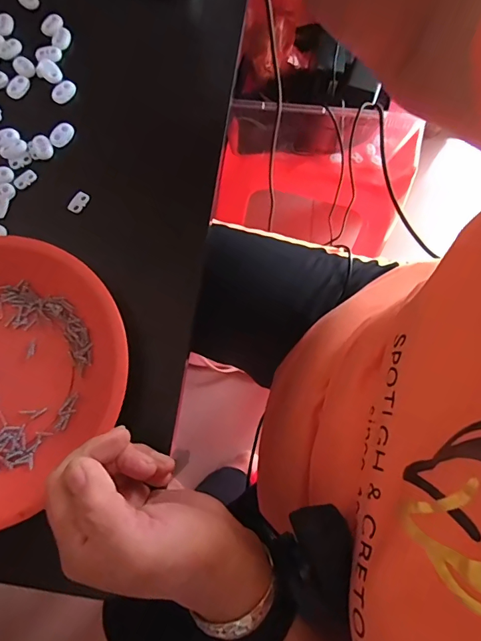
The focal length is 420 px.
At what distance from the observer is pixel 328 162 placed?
666 mm

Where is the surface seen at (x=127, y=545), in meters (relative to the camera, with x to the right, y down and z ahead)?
(-0.052, 0.103, 0.194)

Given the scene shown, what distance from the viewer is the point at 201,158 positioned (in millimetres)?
587

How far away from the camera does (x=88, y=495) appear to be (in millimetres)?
202

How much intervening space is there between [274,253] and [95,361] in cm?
21.4

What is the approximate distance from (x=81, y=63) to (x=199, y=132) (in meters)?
0.163

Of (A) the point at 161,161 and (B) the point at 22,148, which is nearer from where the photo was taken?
(B) the point at 22,148

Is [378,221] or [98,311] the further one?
[378,221]

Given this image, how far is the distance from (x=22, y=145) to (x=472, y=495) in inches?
15.53

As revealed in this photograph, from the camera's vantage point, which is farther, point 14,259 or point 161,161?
point 161,161

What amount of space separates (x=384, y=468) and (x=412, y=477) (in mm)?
22

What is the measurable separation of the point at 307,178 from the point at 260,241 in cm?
31.4

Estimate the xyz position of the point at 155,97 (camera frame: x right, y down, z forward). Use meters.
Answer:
(-0.110, -0.291, 0.532)

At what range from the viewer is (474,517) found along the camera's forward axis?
7.21 inches

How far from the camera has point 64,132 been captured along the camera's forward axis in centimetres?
34.8

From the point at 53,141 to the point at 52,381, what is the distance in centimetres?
20.3

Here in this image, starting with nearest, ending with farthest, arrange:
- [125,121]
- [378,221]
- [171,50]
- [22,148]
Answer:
1. [22,148]
2. [171,50]
3. [125,121]
4. [378,221]

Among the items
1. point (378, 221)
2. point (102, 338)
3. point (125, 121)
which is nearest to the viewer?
point (102, 338)

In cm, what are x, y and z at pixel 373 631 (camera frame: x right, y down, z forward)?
(6.4, 14.9, 20.6)

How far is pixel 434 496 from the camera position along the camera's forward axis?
0.640 ft

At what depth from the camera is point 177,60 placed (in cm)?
50.1

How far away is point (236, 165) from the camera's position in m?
0.680

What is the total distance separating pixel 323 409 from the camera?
325 millimetres
